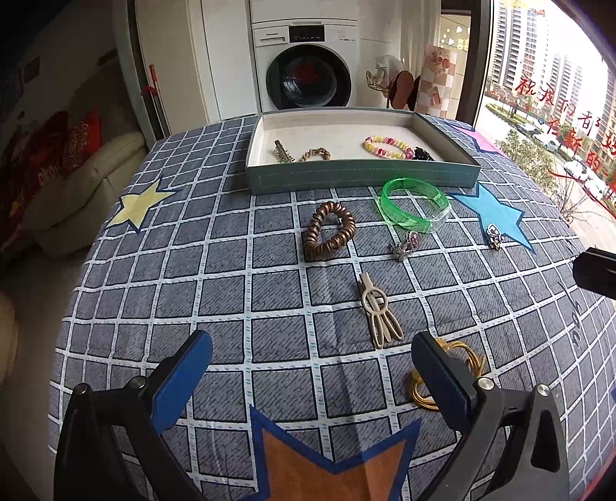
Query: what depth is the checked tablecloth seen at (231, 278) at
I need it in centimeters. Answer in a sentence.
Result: The checked tablecloth seen at (231, 278) lies at roughly 18.3 centimeters from the camera.
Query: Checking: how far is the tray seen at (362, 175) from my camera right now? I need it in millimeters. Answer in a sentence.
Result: Looking through the camera, the tray seen at (362, 175) is about 238 millimeters away.
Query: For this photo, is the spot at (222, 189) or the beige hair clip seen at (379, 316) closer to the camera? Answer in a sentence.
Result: Measured from the camera, the closer of the spot at (222, 189) and the beige hair clip seen at (379, 316) is the beige hair clip seen at (379, 316).
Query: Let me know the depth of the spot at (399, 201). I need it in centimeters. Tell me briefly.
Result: The depth of the spot at (399, 201) is 23.4 centimeters.
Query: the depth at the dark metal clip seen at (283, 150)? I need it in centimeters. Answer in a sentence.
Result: From where the picture was taken, the dark metal clip seen at (283, 150) is about 29.1 centimeters away.
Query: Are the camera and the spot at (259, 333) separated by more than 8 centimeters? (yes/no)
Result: yes
